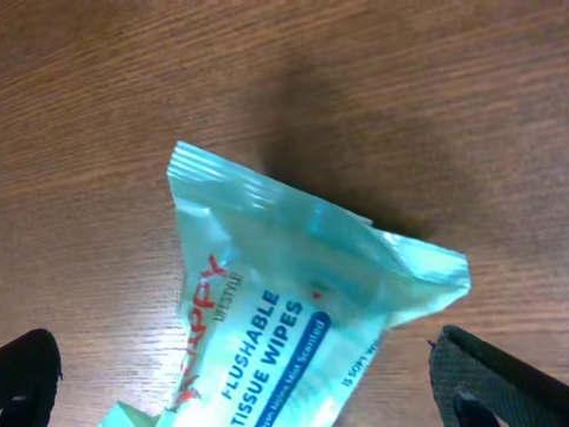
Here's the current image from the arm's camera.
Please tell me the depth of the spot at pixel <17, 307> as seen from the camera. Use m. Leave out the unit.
0.187
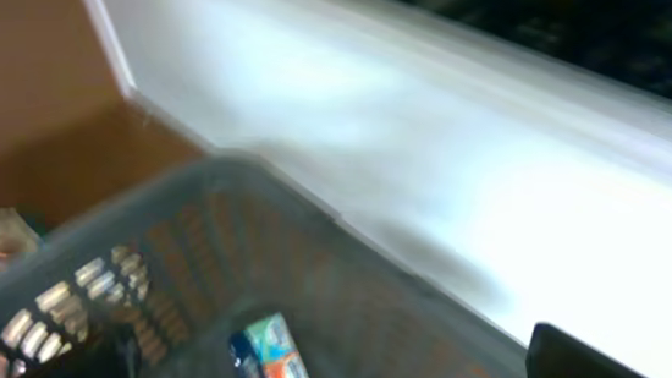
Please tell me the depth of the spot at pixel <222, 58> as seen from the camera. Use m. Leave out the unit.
0.643
